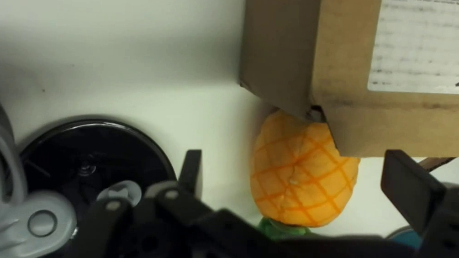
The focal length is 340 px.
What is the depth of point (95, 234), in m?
0.095
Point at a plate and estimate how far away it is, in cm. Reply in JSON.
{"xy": [124, 155], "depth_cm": 24.2}
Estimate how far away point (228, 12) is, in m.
0.248
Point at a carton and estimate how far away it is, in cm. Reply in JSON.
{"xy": [352, 64], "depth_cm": 16.7}
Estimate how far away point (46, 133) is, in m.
0.228
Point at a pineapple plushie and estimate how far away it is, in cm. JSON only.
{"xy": [302, 177], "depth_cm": 22.5}
